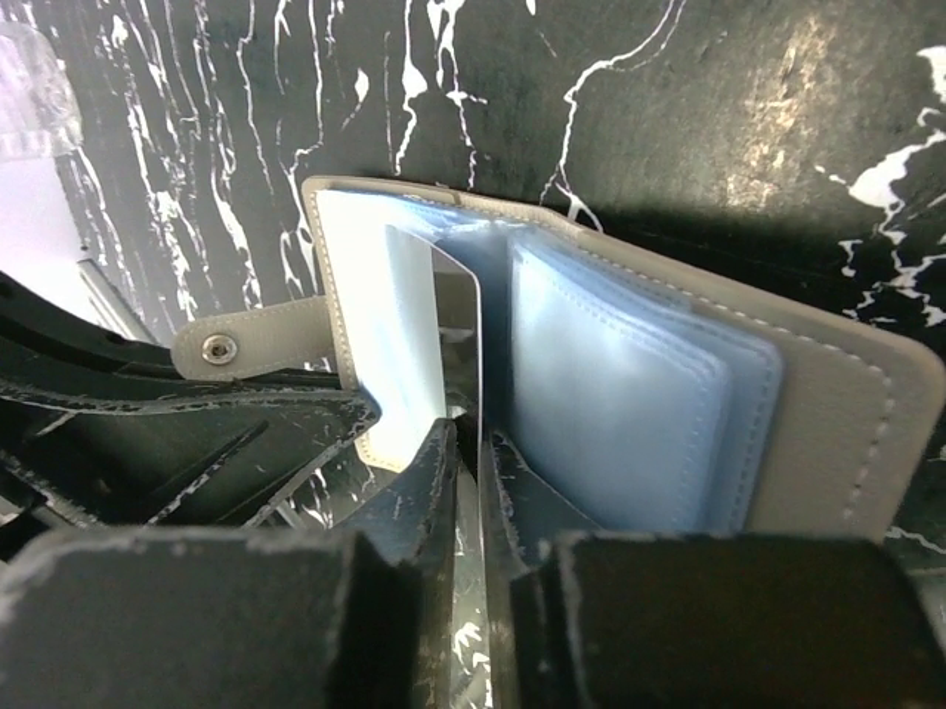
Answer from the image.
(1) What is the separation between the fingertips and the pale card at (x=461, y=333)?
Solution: 31mm
